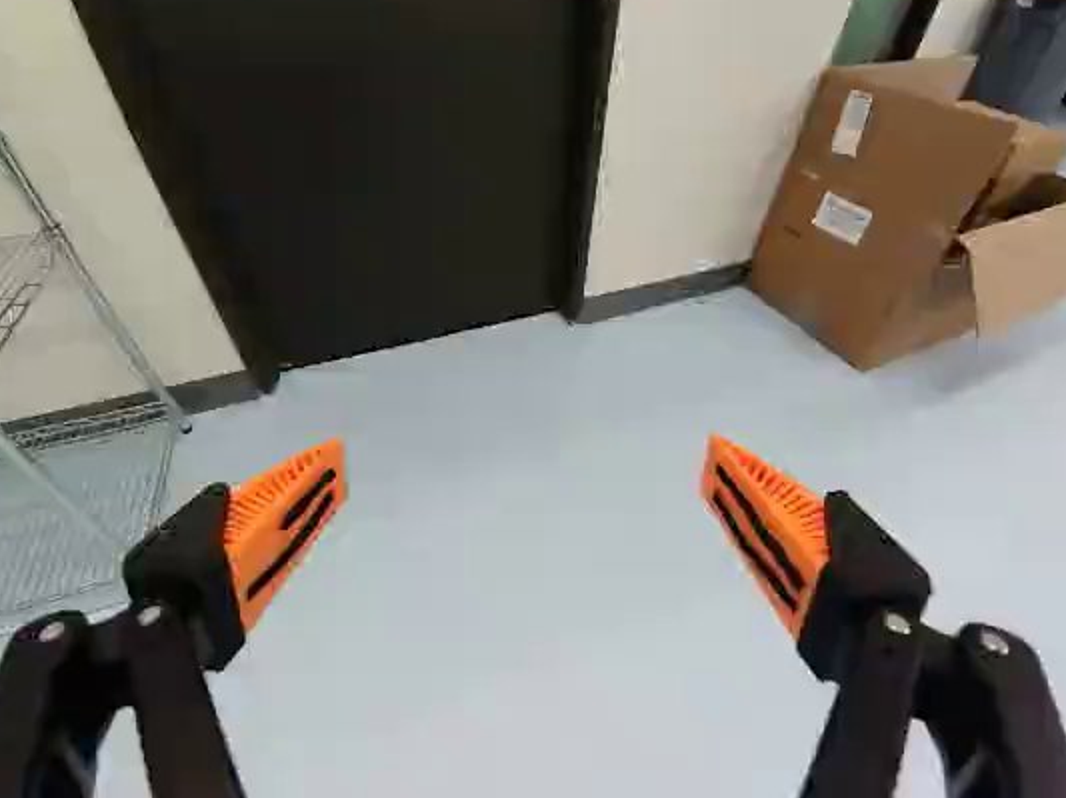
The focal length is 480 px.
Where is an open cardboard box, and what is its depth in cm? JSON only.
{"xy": [877, 225], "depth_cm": 120.0}
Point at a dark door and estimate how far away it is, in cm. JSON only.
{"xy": [359, 83], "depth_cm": 102.1}
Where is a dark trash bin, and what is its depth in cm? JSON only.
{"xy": [1037, 43], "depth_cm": 228.7}
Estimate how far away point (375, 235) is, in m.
1.23
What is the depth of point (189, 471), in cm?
111.5
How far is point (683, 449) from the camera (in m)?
1.13
